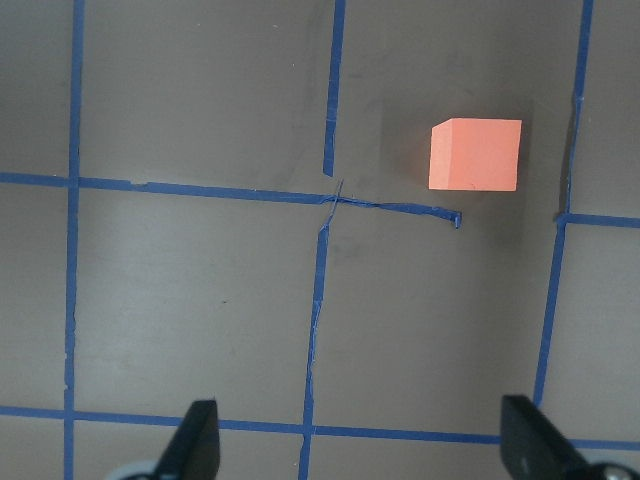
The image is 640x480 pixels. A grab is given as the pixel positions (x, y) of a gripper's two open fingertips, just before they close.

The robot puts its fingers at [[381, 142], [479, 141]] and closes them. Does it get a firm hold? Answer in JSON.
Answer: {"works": false, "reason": "finger_hits_object"}

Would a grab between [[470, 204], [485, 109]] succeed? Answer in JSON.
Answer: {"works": true}

